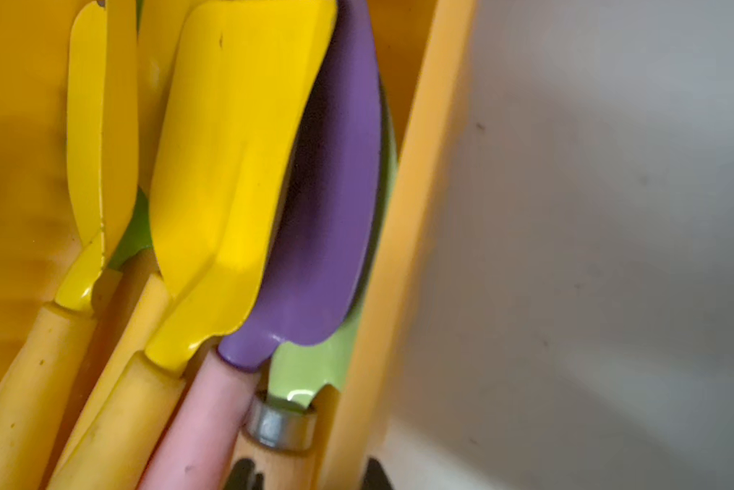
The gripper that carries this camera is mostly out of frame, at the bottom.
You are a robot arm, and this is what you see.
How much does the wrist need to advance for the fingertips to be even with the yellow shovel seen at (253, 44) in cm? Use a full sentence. Moving straight along its axis, the tool tip reaches the level of the yellow shovel seen at (253, 44) after 6.5cm.
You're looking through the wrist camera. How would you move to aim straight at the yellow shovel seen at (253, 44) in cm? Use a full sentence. To aim the arm at the yellow shovel seen at (253, 44), jog it 1.3cm left and 6.7cm up.
